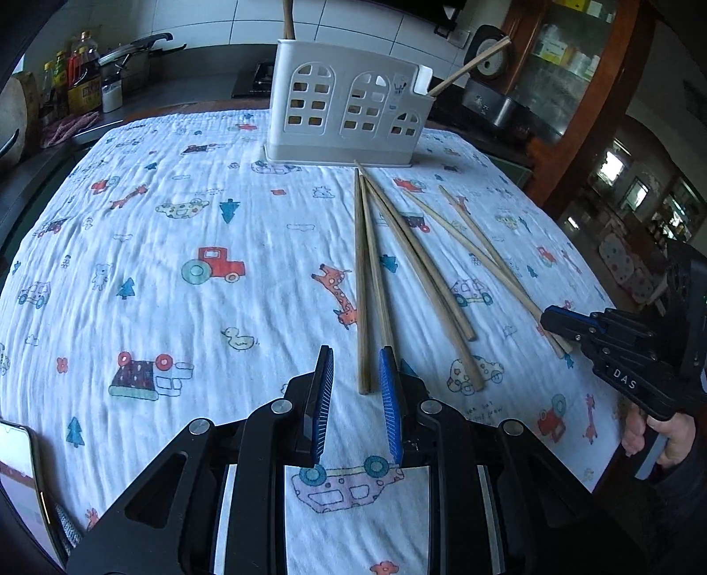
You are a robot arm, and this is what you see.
Query: What's the camera depth reading for the spot at pixel 448,429 (cm)?
Result: 6.6
Query: Say the depth of the pot @ 489,104. I need it in cm.
Result: 78.7
Query: The white utensil caddy @ 348,105 or the spot at pixel 412,158, farther from camera?
Result: spot at pixel 412,158
Query: If I'm looking through this camera, how far away is the spot at pixel 402,99 (cm)?
Result: 25.5
Query: Depth of the spot at pixel 296,62 from the viewer (cm)?
Result: 19.0
